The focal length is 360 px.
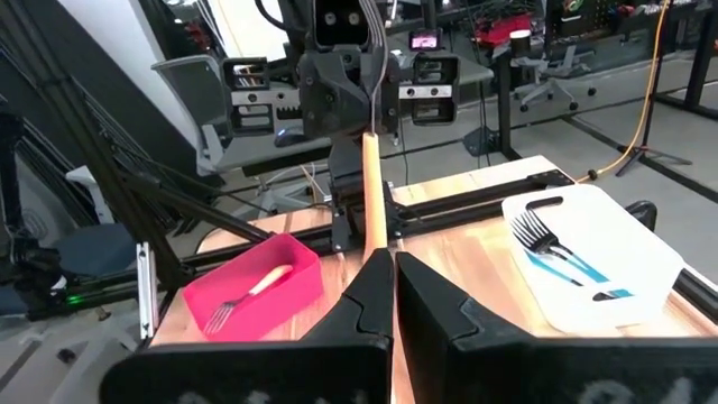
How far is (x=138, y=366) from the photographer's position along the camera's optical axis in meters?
0.034

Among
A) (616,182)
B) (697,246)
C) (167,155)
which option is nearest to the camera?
(697,246)

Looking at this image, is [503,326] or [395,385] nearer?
[503,326]

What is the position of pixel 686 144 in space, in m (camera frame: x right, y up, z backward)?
(2.066, 0.368, -2.317)

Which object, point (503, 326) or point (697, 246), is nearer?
point (503, 326)

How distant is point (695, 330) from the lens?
39.6 centimetres

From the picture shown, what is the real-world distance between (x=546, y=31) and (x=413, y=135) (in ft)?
5.082

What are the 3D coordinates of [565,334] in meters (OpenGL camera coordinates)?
(0.236, -0.158, -0.425)

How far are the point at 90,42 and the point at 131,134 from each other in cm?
71.1

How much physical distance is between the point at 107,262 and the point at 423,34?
4.937 ft

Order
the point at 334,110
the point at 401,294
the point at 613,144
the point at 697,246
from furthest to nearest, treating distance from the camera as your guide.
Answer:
the point at 613,144, the point at 697,246, the point at 334,110, the point at 401,294

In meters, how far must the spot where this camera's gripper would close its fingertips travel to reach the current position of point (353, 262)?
0.526

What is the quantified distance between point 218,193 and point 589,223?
8.887 ft

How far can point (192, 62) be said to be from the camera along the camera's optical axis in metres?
1.839

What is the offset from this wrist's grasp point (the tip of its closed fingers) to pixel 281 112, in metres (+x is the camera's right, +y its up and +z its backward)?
(-0.076, 0.087, -0.169)

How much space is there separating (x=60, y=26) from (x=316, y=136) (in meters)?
3.029

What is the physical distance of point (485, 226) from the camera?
24.88 inches

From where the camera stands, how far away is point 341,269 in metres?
0.613

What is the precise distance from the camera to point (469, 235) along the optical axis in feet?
2.034

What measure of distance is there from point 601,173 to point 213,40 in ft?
10.005

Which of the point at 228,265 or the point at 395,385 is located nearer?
the point at 395,385

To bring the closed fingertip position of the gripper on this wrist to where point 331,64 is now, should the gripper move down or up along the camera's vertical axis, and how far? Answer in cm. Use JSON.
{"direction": "up", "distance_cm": 11.3}

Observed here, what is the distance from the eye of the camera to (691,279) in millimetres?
433

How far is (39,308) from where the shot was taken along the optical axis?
65.6 cm

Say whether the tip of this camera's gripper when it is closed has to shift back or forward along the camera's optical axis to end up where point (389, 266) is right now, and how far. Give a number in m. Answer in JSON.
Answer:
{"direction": "back", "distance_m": 0.019}

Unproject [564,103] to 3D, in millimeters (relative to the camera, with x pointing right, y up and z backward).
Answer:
(1811, 887, -3280)

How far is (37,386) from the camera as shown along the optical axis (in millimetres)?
1615
